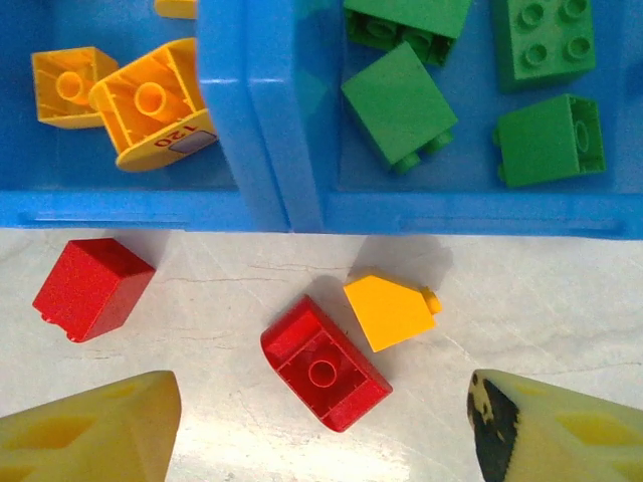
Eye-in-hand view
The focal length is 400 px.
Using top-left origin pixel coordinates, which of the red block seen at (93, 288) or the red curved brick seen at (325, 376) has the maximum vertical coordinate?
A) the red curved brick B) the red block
A
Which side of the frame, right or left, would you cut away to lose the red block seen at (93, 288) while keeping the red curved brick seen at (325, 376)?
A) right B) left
B
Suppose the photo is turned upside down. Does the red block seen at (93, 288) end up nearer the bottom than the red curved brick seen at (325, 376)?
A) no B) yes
B
